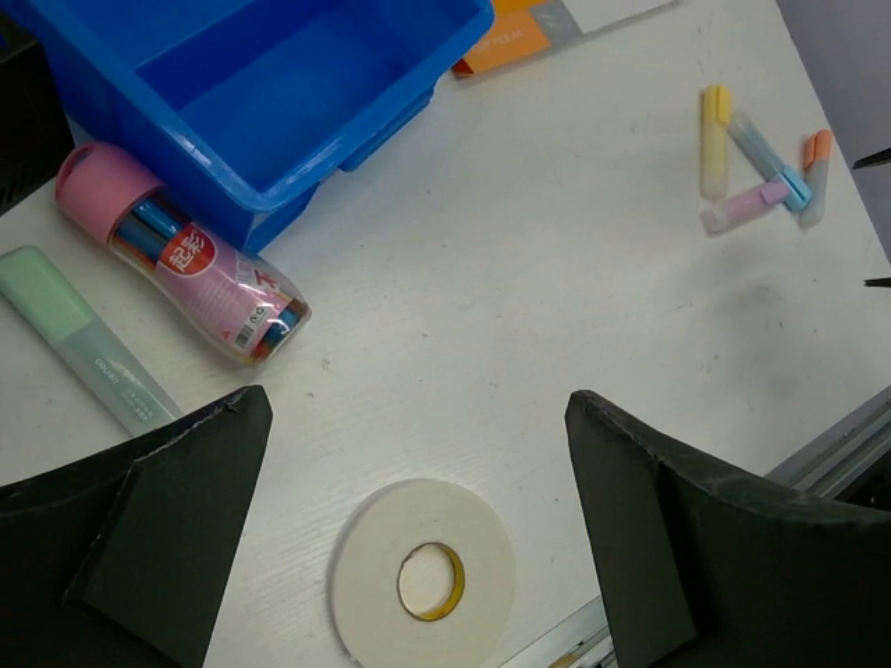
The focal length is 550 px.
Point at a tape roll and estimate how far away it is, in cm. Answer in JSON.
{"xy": [409, 515], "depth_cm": 30.8}
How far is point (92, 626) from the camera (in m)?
0.077
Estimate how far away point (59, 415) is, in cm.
25.4
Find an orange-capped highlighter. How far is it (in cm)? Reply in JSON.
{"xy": [817, 146], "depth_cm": 56.7}
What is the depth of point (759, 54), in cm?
58.3
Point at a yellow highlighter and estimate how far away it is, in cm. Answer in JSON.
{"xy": [716, 100], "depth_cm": 50.7}
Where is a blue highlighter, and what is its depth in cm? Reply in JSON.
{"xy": [749, 139], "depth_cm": 52.4}
